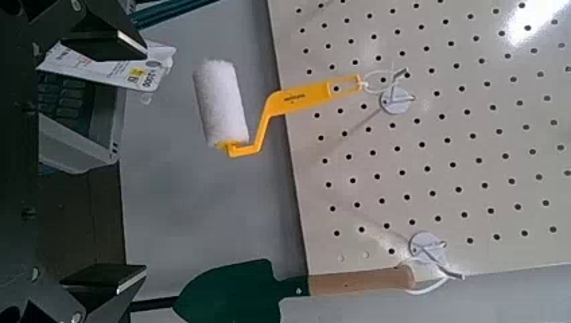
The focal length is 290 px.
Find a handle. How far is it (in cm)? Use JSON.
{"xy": [389, 279], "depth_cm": 24.3}
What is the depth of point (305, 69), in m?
0.373
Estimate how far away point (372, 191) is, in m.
0.344
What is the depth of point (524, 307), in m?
0.341
